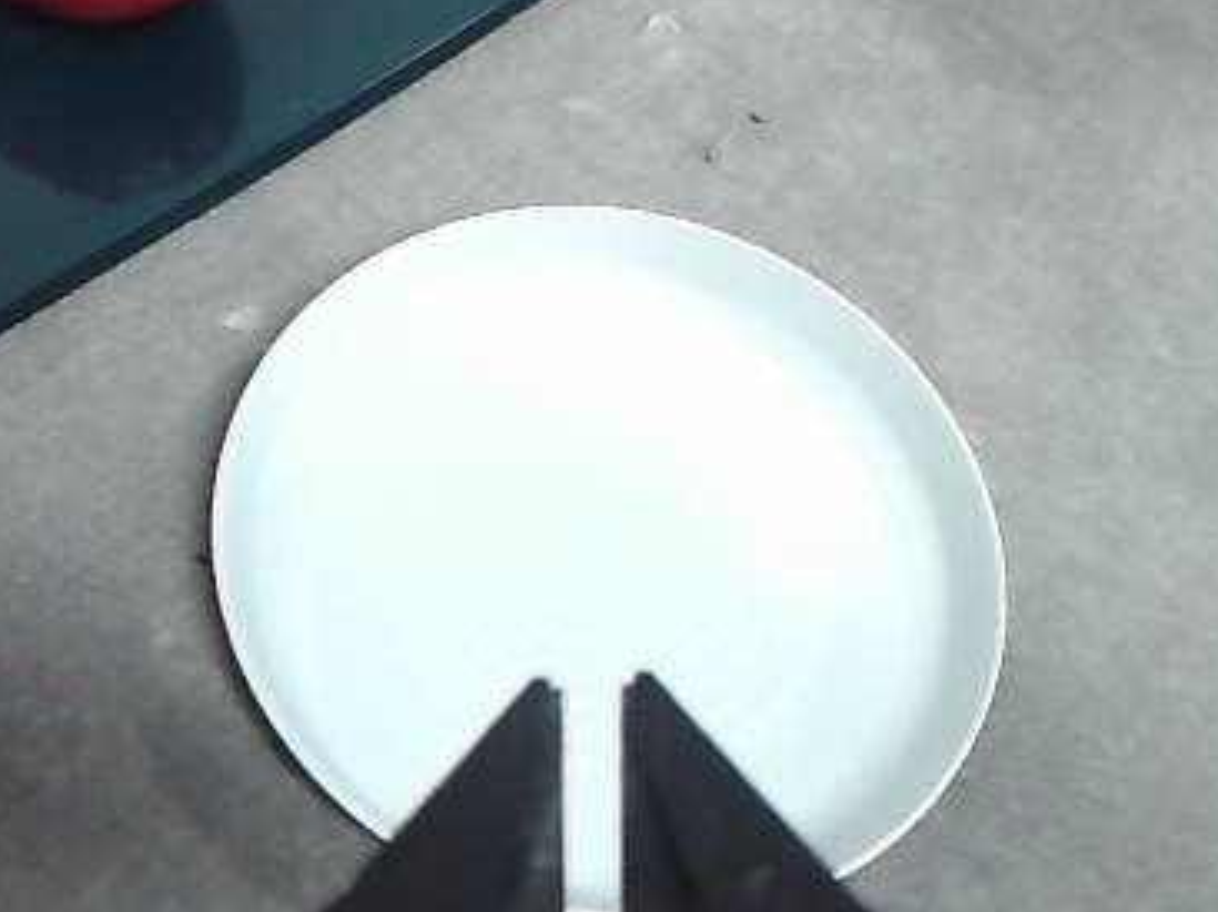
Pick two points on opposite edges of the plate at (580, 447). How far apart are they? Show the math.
Physical size: about 18.4 cm
Edge pixels: (242, 404), (982, 713)
Size in pixels = sqrt((982 - 242)^2 + (713 - 404)^2) = 802 px
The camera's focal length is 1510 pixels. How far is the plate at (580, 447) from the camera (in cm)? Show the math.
Depth = focal length * physical size / size in pixels = 1510 * 18.4 / 802 = 34.6 cm
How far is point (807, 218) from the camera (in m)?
0.442
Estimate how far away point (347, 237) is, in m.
0.410
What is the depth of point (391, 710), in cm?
33.1
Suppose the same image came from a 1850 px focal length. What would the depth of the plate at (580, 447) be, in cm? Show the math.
Depth = focal length * physical size / size in pixels = 1850 * 18.4 / 802 = 42.4 cm
